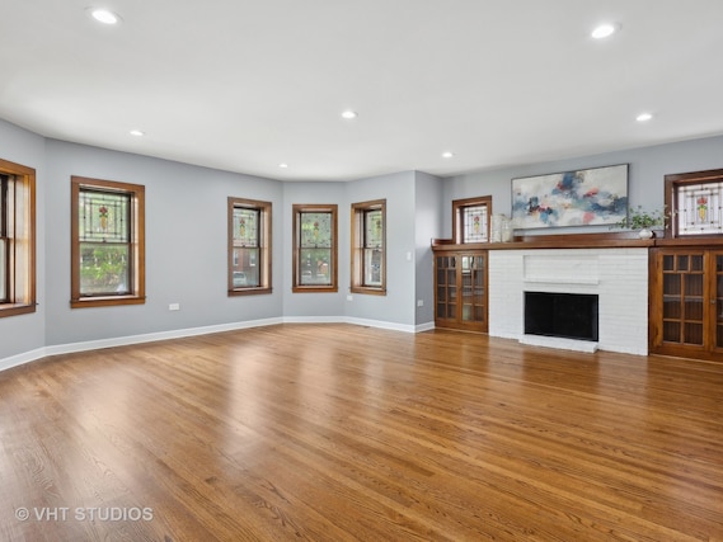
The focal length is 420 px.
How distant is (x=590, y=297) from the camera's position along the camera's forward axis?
5612 mm

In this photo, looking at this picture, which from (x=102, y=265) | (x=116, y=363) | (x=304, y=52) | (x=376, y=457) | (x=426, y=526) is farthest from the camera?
(x=102, y=265)

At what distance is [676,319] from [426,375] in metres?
3.30

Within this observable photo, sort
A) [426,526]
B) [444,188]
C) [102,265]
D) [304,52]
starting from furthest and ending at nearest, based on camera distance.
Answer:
[444,188]
[102,265]
[304,52]
[426,526]

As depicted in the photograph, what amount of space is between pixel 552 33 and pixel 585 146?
3110 millimetres

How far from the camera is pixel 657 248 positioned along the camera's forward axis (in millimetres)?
5087

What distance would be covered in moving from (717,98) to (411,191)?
4071 millimetres

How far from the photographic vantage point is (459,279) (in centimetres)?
704

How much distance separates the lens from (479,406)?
133 inches

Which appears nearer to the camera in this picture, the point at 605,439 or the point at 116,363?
the point at 605,439

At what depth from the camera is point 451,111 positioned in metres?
4.20

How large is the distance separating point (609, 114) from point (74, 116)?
18.0 ft

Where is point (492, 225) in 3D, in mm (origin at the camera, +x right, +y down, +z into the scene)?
(2110, -736, 6675)

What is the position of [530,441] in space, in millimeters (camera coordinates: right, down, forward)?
(1110, 1115, 2712)

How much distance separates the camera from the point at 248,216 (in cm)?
754

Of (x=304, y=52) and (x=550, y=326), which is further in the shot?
(x=550, y=326)

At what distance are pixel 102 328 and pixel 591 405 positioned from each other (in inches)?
229

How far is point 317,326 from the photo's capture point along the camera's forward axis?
7.45 metres

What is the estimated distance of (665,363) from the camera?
15.5 ft

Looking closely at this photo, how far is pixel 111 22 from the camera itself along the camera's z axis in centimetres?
270

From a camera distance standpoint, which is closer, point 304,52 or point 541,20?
point 541,20

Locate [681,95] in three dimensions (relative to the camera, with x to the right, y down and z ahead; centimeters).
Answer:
(290, -159, 369)

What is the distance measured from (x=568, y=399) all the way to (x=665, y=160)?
3736 mm
